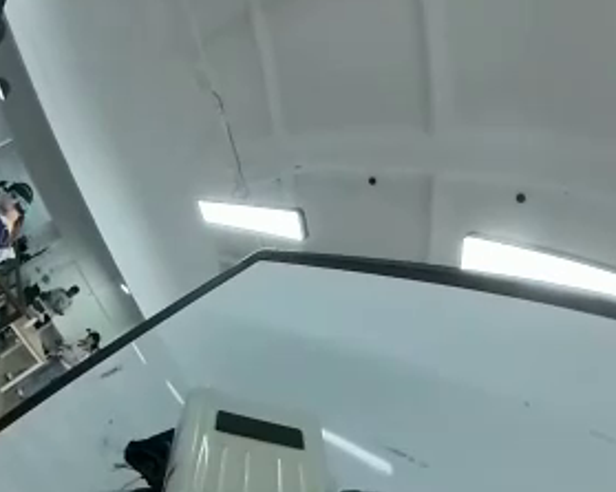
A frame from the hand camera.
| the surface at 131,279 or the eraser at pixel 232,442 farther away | the surface at 131,279 |
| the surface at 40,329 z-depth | 4.03 m |
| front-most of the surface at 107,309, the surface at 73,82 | the surface at 73,82 |
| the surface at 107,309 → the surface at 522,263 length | 5.24 m |
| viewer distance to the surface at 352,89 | 2.59 m |
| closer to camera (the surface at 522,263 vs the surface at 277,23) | the surface at 522,263 |
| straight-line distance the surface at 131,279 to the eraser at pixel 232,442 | 4.87 m |
